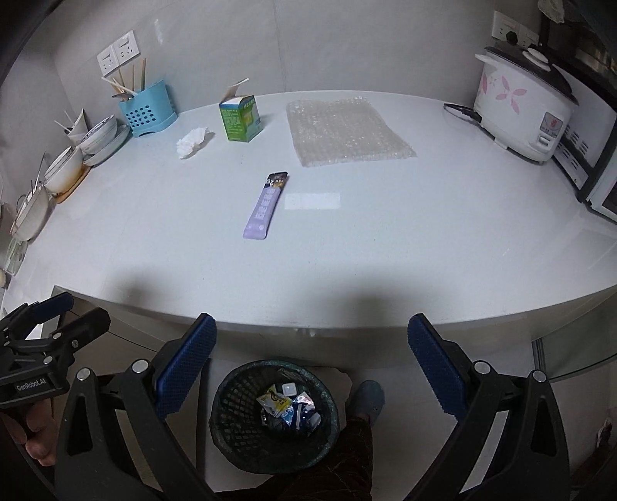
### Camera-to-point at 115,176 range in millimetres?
384mm.

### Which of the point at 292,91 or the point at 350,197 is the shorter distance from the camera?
The point at 350,197.

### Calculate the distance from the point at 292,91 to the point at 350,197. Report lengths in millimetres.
411mm.

